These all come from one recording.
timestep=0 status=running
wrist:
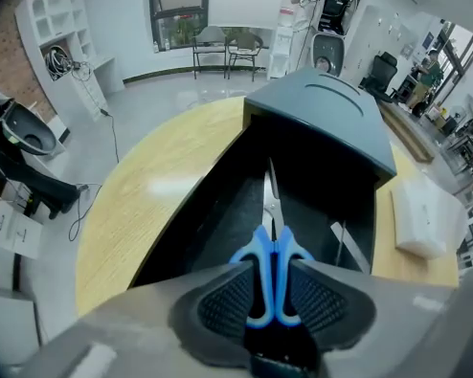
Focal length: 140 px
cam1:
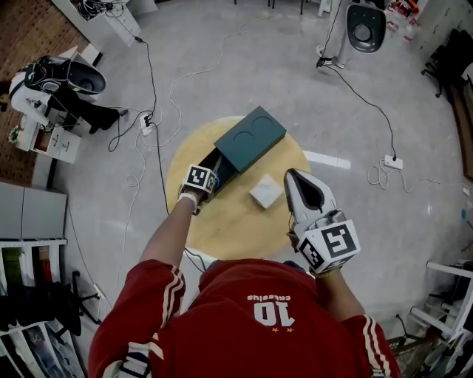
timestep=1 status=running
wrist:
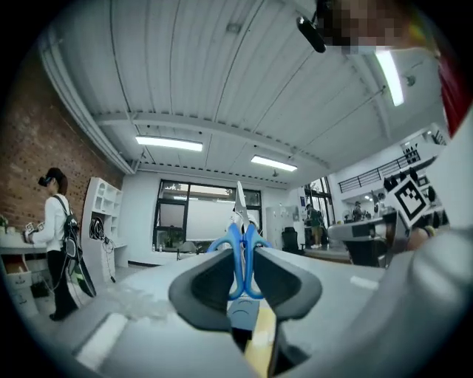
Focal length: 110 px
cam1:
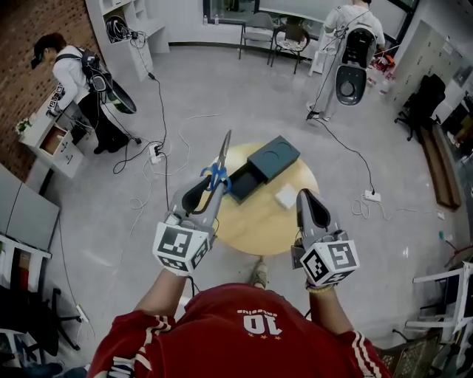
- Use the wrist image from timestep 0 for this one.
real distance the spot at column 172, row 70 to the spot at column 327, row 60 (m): 2.52
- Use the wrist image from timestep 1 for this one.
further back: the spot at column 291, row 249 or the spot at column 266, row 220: spot at column 266, row 220
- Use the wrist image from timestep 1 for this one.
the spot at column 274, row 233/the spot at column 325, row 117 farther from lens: spot at column 274, row 233
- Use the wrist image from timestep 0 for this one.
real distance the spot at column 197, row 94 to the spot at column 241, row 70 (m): 1.12
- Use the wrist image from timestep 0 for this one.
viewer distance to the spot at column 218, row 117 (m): 0.23
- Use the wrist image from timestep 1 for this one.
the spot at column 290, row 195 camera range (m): 4.56
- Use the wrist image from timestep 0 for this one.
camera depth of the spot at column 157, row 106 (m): 1.60
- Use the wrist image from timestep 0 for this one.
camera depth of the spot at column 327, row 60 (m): 0.80
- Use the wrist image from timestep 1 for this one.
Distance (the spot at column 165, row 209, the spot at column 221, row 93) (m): 3.21
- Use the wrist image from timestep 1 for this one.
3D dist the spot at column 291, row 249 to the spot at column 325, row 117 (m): 3.36
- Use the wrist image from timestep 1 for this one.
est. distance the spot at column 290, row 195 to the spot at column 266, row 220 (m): 1.69
